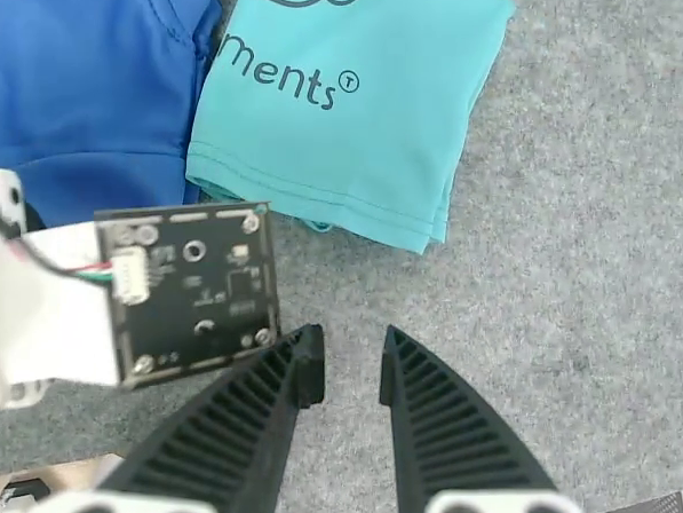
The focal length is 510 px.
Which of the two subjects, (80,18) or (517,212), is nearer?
(80,18)

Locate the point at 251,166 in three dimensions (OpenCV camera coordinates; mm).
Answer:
(-43, -43, 248)

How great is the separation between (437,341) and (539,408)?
8.4cm

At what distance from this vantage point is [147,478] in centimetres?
8.2

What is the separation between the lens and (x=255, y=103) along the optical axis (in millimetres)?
253

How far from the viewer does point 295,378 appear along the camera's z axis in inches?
4.74

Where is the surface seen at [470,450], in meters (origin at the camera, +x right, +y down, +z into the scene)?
(0.022, 0.034, 0.089)

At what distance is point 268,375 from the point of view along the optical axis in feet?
0.379

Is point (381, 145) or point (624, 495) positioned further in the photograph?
point (624, 495)

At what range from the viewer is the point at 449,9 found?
0.280 metres

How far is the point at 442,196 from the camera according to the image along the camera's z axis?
0.949ft

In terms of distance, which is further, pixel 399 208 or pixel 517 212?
pixel 517 212

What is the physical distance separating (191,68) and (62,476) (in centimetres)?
20.2

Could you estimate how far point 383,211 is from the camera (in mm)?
262

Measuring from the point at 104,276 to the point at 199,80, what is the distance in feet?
0.536

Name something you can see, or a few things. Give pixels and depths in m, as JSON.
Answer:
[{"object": "teal shirt", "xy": [350, 109], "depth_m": 0.269}]

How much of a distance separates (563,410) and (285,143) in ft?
0.787

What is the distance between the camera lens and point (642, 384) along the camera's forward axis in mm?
344
